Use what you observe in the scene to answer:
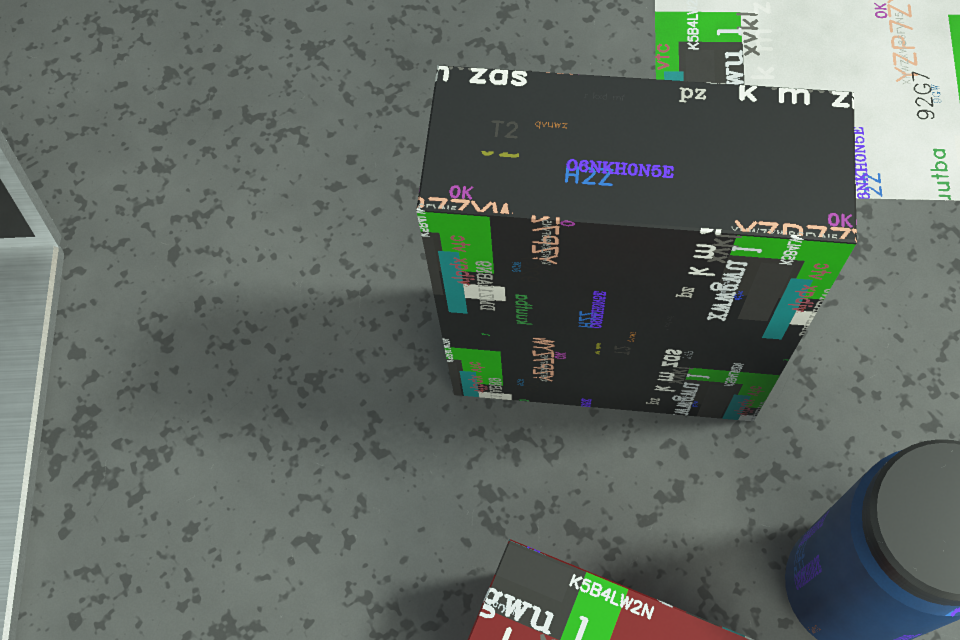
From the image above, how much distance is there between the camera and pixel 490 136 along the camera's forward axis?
41.5 cm

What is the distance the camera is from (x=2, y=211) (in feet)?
1.964

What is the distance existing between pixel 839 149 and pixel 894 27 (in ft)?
1.006

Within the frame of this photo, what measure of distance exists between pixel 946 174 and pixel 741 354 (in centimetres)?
21.7

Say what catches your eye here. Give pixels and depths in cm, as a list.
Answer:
- box (631, 235): 40.6 cm

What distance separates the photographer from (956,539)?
0.406 metres

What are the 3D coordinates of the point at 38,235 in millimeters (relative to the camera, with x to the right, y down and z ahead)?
(-239, -46, 617)

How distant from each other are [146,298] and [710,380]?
1.004 feet

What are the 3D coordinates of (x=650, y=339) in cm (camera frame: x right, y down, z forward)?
(7.4, 0.8, 49.3)

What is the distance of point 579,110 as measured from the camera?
0.417 metres

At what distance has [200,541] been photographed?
1.866 feet

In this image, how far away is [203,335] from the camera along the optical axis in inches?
24.10

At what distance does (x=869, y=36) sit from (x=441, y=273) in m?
0.355

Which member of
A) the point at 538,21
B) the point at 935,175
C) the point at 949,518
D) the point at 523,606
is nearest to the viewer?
the point at 949,518

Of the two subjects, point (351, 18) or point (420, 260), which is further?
point (351, 18)

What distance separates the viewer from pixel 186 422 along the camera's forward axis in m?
0.594

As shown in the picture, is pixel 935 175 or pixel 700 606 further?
pixel 935 175

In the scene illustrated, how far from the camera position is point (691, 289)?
1.449ft
